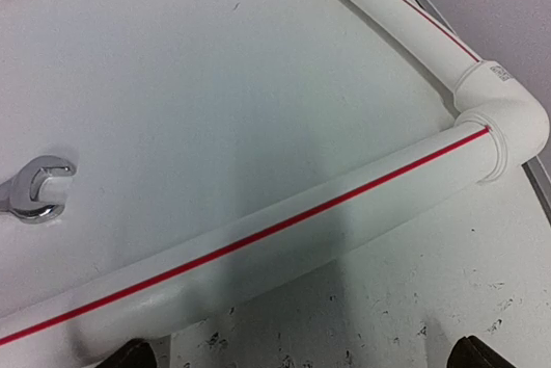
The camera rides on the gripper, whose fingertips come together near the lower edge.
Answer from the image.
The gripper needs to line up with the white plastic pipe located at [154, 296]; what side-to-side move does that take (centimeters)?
4 centimeters left
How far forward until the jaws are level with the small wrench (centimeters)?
6 centimeters
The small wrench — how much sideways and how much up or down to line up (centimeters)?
14 centimeters left / 2 centimeters up
